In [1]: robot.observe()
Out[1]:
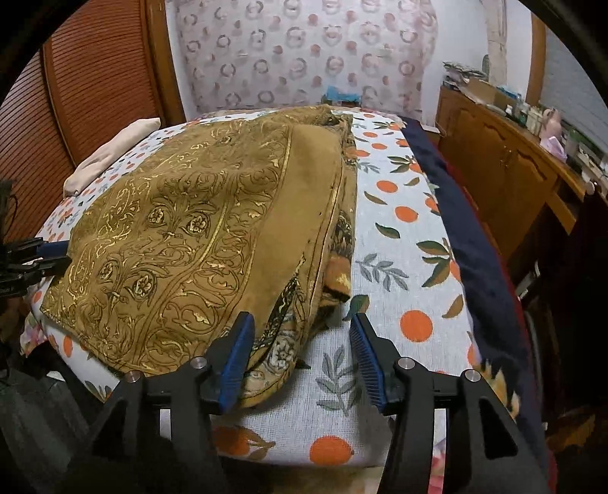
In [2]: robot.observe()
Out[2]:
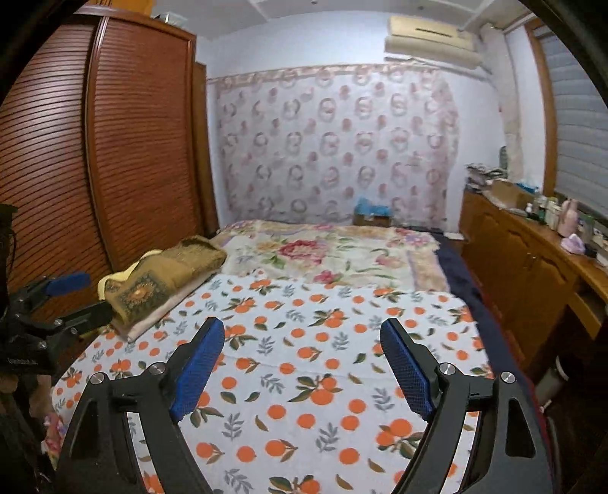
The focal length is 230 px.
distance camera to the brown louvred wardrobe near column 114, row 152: 26.3 inches
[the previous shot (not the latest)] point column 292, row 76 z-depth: 63.6 inches
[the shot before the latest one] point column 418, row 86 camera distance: 56.1 inches
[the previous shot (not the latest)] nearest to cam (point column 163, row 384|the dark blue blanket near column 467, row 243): point column 163, row 384
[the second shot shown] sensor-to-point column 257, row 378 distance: 10.9 inches
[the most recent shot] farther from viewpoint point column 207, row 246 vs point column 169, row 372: point column 207, row 246
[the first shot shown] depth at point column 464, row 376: 2.4 inches
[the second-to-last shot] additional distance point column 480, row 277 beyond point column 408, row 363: 14.8 inches
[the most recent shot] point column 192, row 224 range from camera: 51.6 inches
